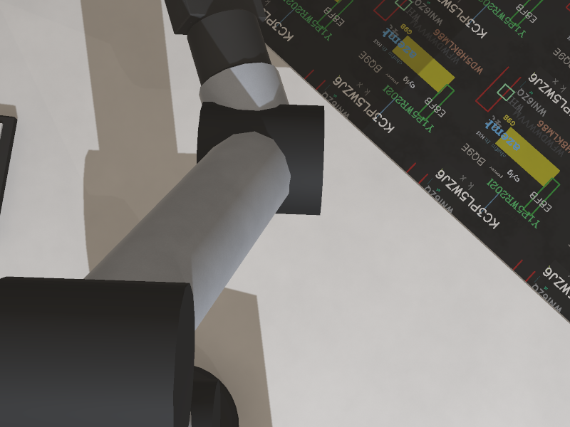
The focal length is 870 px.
Less than 77 in from the camera: is that where point x=178, y=104 is? Reply YES or NO. YES
Give the depth of point x=0, y=175 relative to the camera. It's roughly 34.2 in from the lens.
Estimate the camera's range to point x=182, y=50. Close to 35.7 in.
How far do you reckon point x=182, y=50 is from point x=0, y=175? About 8.8 in.
